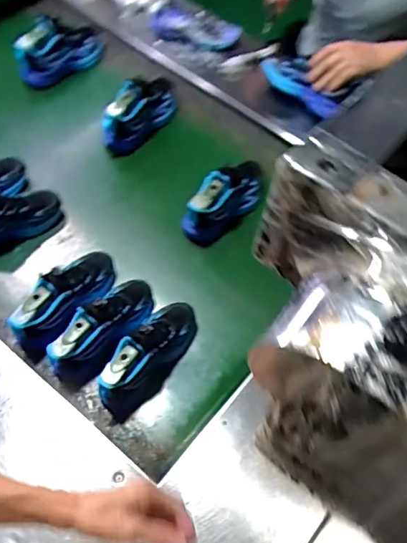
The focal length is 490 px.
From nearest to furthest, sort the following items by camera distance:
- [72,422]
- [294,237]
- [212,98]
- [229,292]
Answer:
[294,237], [72,422], [229,292], [212,98]

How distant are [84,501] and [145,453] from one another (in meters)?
0.372

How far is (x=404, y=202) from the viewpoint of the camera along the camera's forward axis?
0.274 meters

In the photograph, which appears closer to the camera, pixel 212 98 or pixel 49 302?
pixel 49 302

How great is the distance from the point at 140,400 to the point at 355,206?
73.4 cm

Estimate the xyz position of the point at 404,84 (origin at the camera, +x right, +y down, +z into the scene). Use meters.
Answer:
(0.125, -0.116, 0.319)

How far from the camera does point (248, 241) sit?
1.106 metres

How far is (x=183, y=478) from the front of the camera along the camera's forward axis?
0.814 meters

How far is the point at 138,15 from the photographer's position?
166.2cm

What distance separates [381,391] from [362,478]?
12.1cm

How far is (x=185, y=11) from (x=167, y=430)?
1.400 m

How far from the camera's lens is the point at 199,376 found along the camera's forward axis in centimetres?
94.3

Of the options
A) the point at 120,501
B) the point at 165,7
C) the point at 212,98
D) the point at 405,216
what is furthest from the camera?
the point at 165,7

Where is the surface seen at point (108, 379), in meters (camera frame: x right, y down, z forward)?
(-0.160, 0.182, 0.806)

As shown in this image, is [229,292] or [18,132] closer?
[229,292]

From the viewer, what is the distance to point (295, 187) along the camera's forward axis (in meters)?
0.285

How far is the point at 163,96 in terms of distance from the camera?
1.293m

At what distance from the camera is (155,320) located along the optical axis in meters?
0.921

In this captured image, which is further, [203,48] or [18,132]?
[203,48]

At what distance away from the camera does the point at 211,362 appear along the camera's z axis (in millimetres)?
960

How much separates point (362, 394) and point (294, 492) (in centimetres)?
64.8

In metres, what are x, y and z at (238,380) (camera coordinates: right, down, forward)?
(0.068, 0.210, 0.924)

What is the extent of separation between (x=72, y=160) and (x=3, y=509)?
0.963 metres
